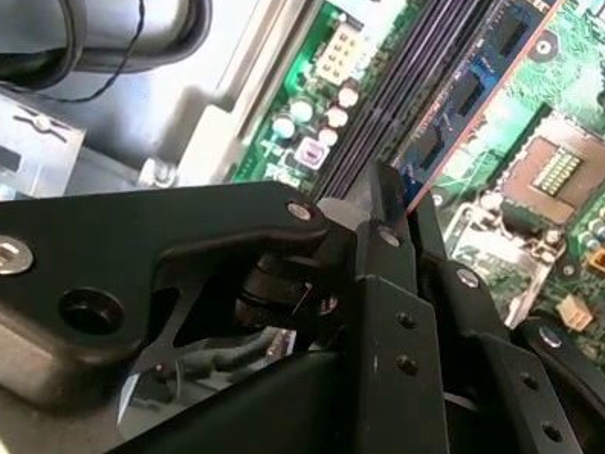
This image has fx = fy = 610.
The depth of the spot at pixel [317, 16] is 22 cm.
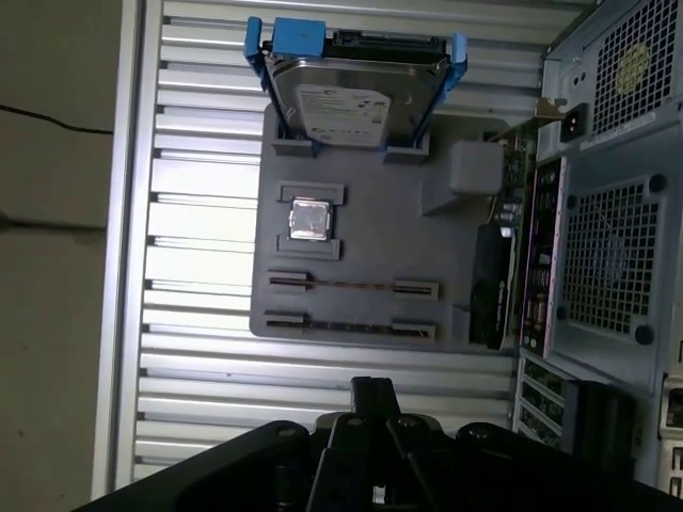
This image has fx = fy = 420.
The depth of the tray seen at [363, 230] is 37 cm.
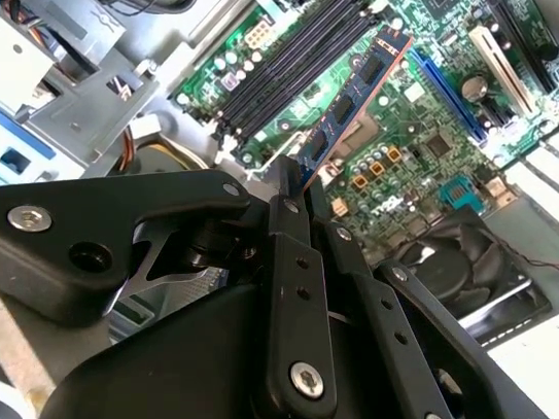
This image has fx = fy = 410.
The depth of the ram seen at [356, 100] is 14 cm.
